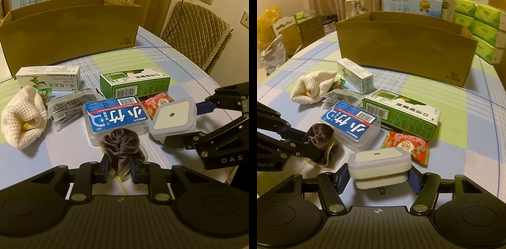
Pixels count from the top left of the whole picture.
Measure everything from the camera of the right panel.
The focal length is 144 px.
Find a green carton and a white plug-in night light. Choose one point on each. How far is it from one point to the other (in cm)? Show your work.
Green carton: at (403, 113), depth ≈ 19.6 cm
White plug-in night light: at (379, 161), depth ≈ 11.6 cm
Offset in the image plane ≈ 6.0 cm
Depth offset = 19.6 − 11.6 = 8.0 cm
Straight-line distance = √(offset in the image plane² + depth offset²) = √(6.0² + 8.0²) = 10.0 cm
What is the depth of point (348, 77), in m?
0.306
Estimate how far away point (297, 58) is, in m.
0.446
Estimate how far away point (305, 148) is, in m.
0.156
